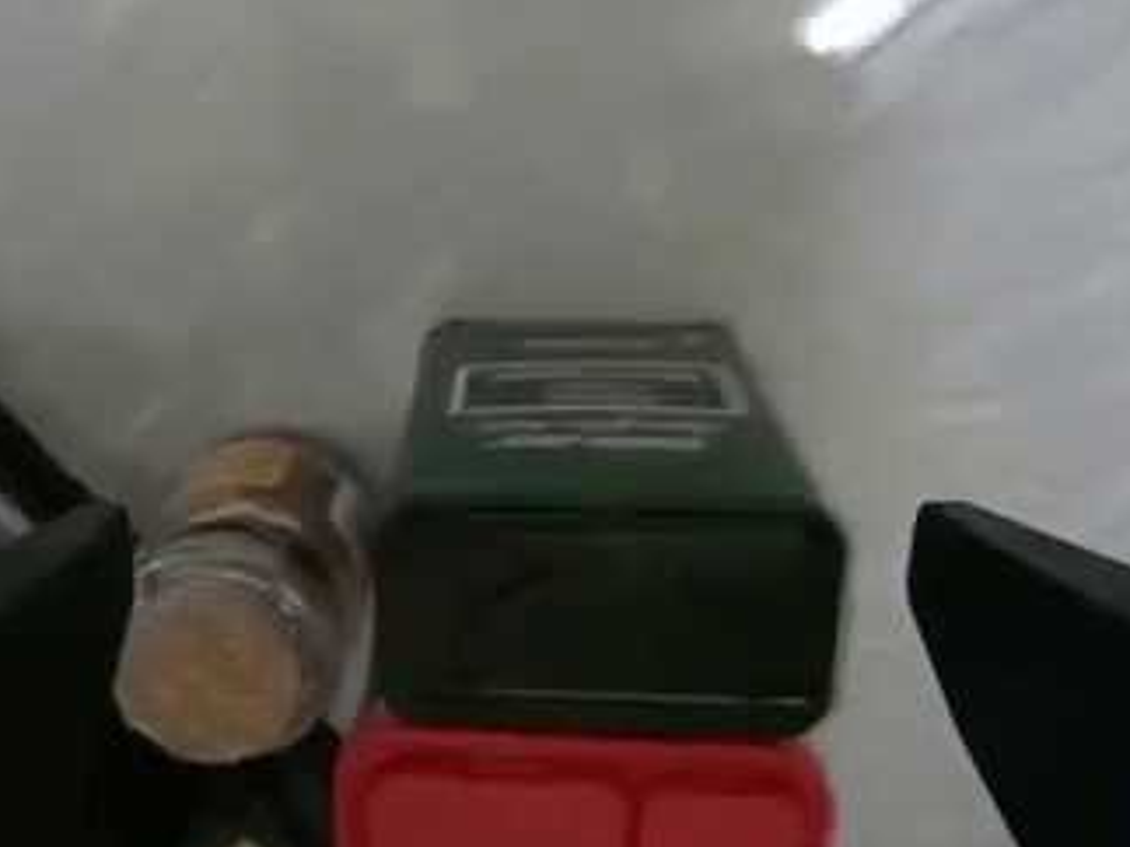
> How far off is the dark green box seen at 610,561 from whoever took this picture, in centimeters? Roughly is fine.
14 centimeters.
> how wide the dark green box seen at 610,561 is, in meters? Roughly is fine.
0.06 meters.
